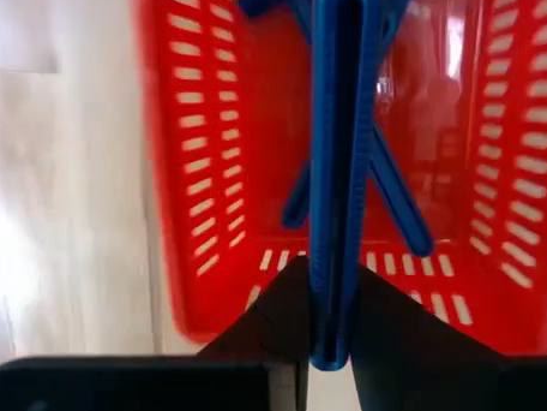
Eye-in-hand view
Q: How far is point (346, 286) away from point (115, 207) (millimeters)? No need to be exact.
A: 139
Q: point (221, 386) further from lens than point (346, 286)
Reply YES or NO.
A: NO
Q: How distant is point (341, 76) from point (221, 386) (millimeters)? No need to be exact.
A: 50
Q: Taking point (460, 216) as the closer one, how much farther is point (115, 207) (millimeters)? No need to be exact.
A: 32
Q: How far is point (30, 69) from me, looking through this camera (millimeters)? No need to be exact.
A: 175
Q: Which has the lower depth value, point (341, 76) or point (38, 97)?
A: point (341, 76)
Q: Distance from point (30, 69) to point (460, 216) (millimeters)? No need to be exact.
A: 195
